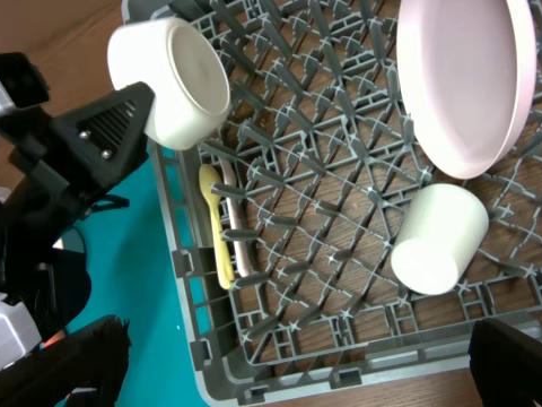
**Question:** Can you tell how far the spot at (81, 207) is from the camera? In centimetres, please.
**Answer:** I'd say 31.4 cm.

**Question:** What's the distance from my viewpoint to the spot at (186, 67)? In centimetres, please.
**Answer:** About 30.2 cm from the camera.

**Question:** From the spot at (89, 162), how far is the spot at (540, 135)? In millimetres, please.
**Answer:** 376 mm or so.

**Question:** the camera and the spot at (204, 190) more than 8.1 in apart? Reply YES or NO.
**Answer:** YES

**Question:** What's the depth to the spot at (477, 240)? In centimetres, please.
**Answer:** The depth is 30.8 cm.

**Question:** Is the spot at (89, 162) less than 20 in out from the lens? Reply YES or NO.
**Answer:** YES

